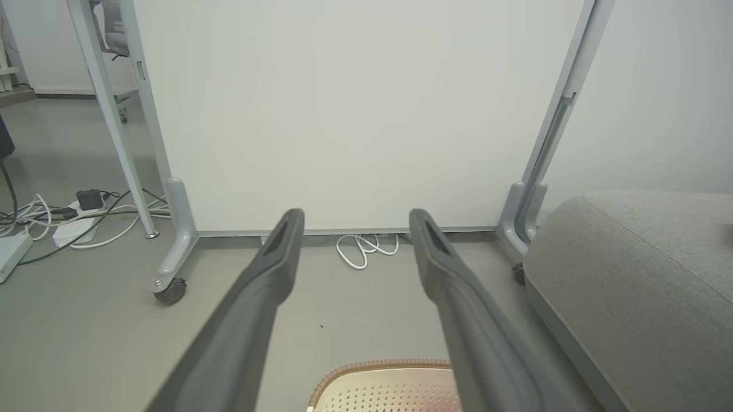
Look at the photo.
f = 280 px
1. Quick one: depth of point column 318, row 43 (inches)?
23 in
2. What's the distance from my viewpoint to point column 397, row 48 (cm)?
60 cm
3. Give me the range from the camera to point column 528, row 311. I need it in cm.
70 cm
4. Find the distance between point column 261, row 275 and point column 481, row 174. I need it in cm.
80 cm
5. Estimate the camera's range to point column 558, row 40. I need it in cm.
63 cm
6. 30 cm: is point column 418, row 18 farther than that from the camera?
yes
